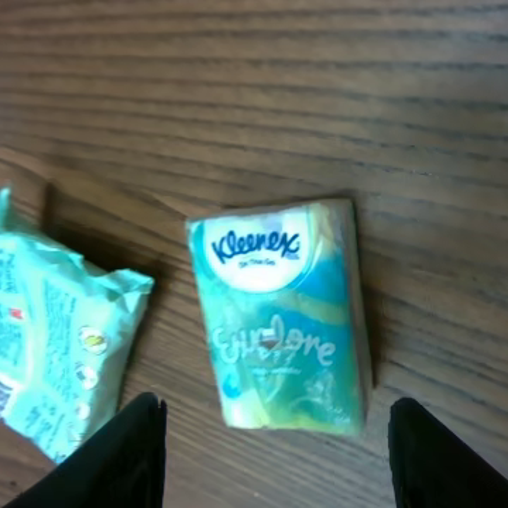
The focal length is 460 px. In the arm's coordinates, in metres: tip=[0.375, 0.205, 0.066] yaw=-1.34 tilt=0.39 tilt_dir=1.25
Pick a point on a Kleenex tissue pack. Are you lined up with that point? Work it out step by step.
Kleenex tissue pack: at (282, 318)
Where the gripper would land: (339, 338)
Offset right in the image ≈ -0.017 m
Offset up in the image ≈ 0.005 m
Image right, in the arm's axes = (cos(yaw), sin(yaw)) = (cos(-1.34), sin(-1.34)) = (0.229, -0.973)
Image up, in the arm's axes = (-sin(yaw), cos(yaw)) = (0.973, 0.229)
Move = offset right · image right + offset up · image up = -0.017 · (0.229, -0.973) + 0.005 · (0.973, 0.229) = (0.001, 0.018) m
New position = tip + move = (0.375, 0.205) + (0.001, 0.018) = (0.376, 0.223) m
Distance to move = √(0.001² + 0.018²) = 0.018 m
Lined up (within 0.02 m)? 0.018 < 0.02, so yes
